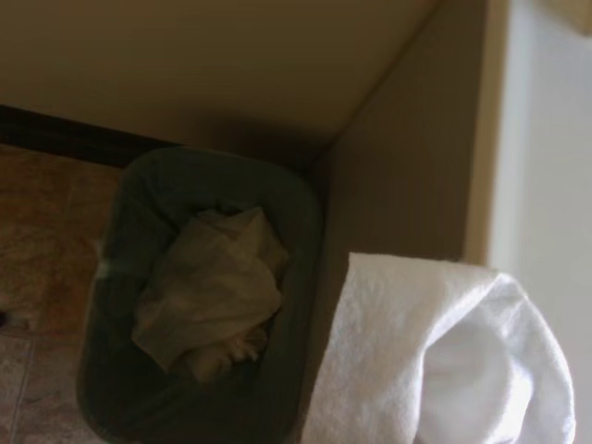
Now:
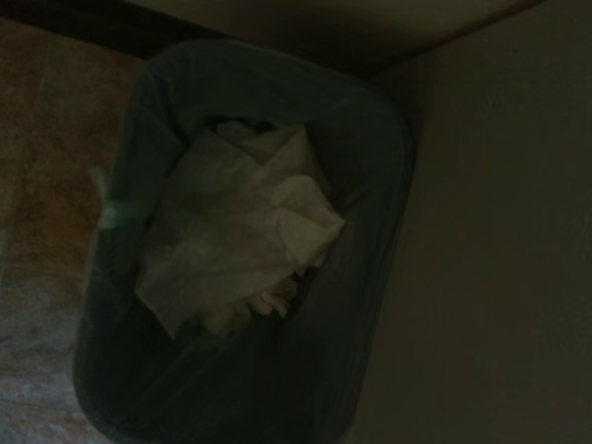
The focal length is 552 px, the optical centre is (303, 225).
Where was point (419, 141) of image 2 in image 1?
[327, 204]
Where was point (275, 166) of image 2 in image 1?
[240, 239]
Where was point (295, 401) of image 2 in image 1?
[254, 419]
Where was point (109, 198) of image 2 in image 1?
[102, 256]
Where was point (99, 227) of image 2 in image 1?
[95, 277]
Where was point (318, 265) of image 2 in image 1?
[276, 313]
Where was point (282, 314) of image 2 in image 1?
[254, 358]
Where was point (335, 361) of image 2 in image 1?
[280, 379]
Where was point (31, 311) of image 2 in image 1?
[57, 378]
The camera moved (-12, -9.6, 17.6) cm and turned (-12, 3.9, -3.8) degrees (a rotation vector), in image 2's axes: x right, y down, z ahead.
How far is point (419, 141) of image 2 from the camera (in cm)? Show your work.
Same point in image 1: (327, 204)
Lens distortion: small
With the camera's turn undone = (327, 204) rotated by (12, -3.9, 3.8) degrees = (295, 86)
Disparity in x = 295 − 419 = -124 px
Pixels from centre = 295 − 303 = -8 px
Depth = (focal length × move right − pixels from centre × move ahead) / disparity = (552 × (-12) − (-8) × 17.6) / (-124) = (-6624 − (-140.8)) / (-124) = -6483.2 / (-124) = 52.3 cm
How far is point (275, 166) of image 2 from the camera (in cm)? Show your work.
Same point in image 1: (240, 239)
Lens distortion: small
With the camera's turn undone = (240, 239) rotated by (12, -3.9, 3.8) degrees = (203, 116)
Disparity in x = 203 − 275 = -72 px
Pixels from centre = 203 − 303 = -100 px
Depth = (focal length × move right − pixels from centre × move ahead) / disparity = (552 × (-12) − (-100) × 17.6) / (-72) = (-6624 − (-1760)) / (-72) = -4864 / (-72) = 67.6 cm
